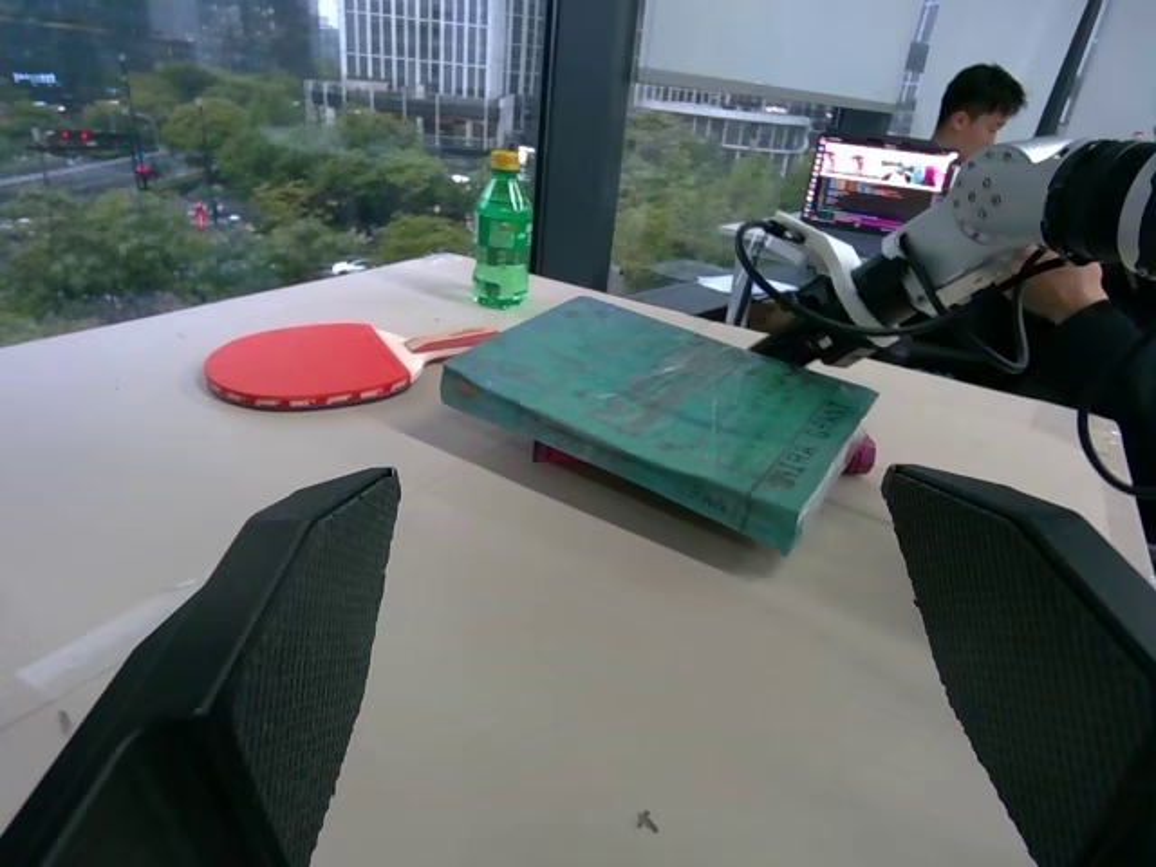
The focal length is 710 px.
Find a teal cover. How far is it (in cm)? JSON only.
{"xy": [741, 434], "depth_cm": 38.7}
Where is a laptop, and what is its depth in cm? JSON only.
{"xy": [873, 181], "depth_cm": 135.7}
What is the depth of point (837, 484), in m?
0.441
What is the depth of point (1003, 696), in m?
0.075
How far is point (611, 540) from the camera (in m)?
0.365
